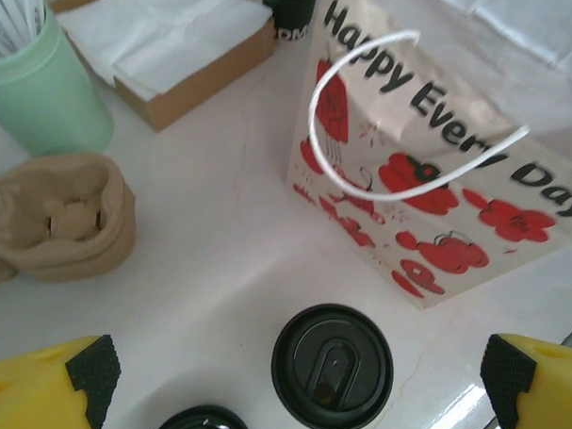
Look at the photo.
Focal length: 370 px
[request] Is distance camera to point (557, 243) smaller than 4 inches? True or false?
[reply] false
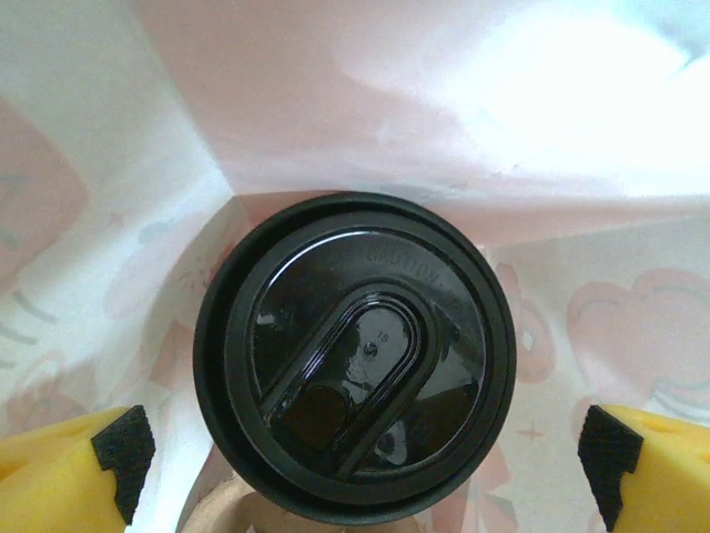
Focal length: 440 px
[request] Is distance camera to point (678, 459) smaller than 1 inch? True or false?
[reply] false
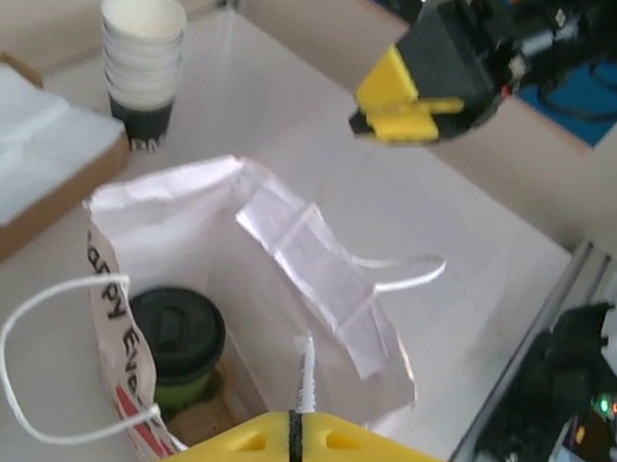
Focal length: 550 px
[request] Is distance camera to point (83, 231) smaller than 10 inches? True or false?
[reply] false
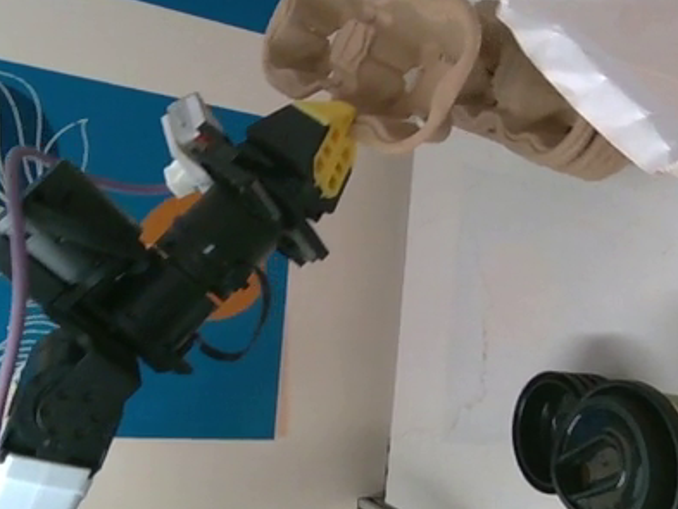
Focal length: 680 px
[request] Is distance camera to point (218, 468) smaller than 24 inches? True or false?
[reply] false
